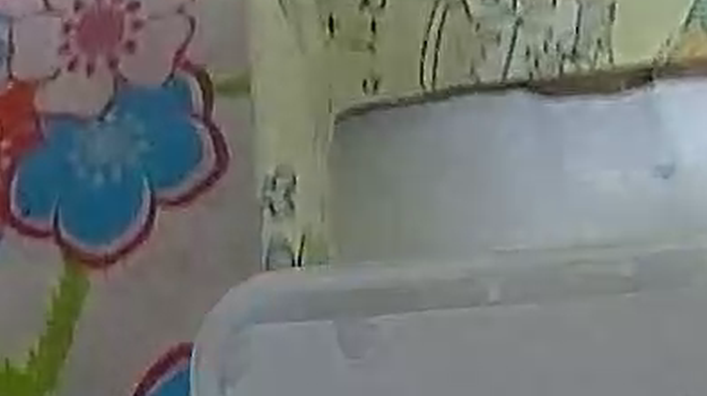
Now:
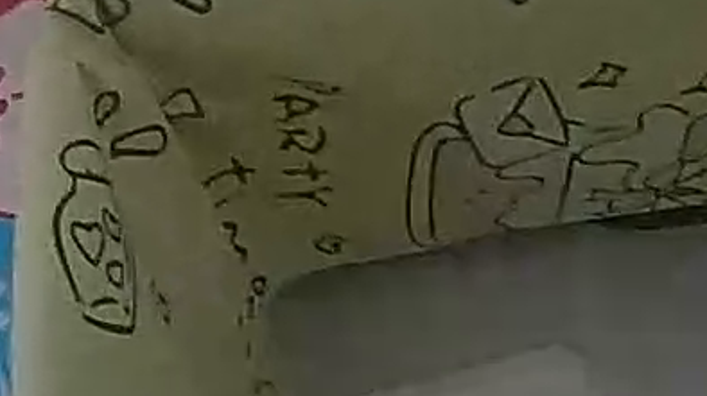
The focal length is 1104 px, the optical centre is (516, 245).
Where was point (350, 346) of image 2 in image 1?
[380, 148]
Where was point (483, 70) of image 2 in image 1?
out of view
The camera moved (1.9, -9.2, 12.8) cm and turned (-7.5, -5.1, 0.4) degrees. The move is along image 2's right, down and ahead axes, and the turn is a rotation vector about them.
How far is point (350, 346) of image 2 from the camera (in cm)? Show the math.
Same point in image 1: (380, 148)
Lens distortion: small
Without the rotation = (380, 148) rotated by (7.5, 5.1, -0.4) degrees = (476, 2)
Parallax in y = 2 − 346 = -344 px
Pixels from centre = 2 − 245 = -243 px
Depth = (focal length × move down − pixels from centre × move ahead) / parallax = (1104 × (-9.2) − (-243) × 12.8) / (-344) = (-10156.8 − (-3110.4)) / (-344) = -7046.4 / (-344) = 20.5 cm
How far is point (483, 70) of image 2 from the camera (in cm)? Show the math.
Same point in image 1: out of view, so can't triangulate
Depth by eye ≈ 15.2 cm
